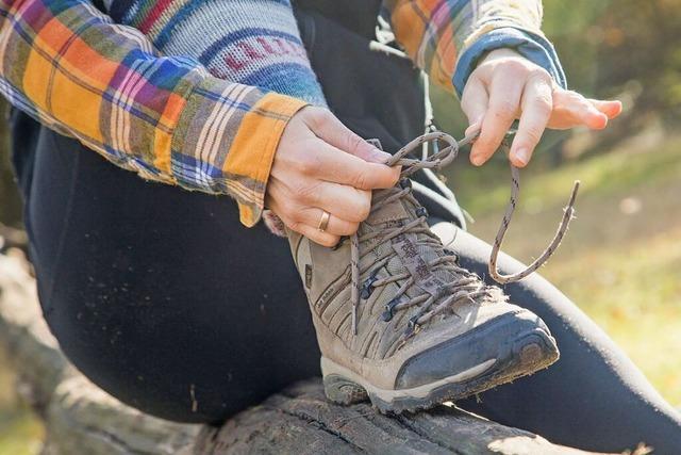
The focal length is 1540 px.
**Question:** Please give distance of the shirt cuff located at (229, 142) from the boot sole located at (447, 387). (Unit: metres)
**Answer:** ~0.29 m

**Question:** Farther one, the boot sole located at (447, 387) or the sweater cuff located at (509, 42)?
**Answer:** the sweater cuff

**Question:** Is the spot at (206, 326) more in the foreground than the hiking boot located at (412, 315)? Reply YES or NO.
**Answer:** NO

